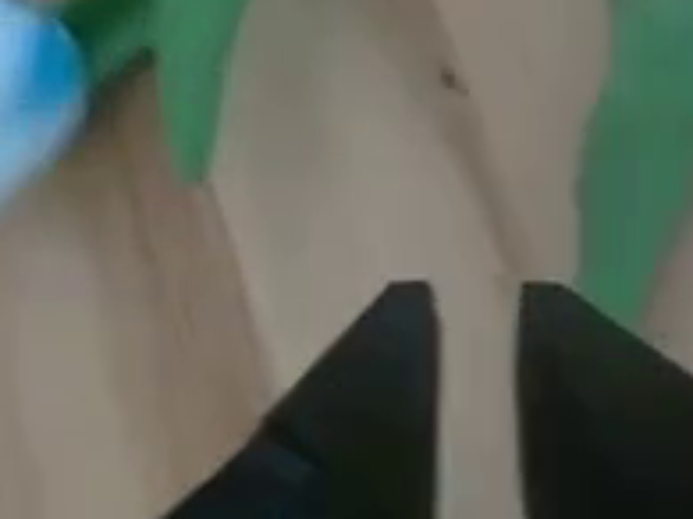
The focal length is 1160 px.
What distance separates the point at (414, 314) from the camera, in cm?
Estimated at 9.6 centimeters.

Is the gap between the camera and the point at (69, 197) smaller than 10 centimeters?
No.

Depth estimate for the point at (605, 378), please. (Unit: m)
The camera is 0.083 meters from the point at (605, 378).

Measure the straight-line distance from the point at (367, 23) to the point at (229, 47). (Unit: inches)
Just about 0.9 inches.

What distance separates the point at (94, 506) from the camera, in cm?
About 19.7 centimeters.

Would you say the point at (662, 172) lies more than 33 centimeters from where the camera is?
No.

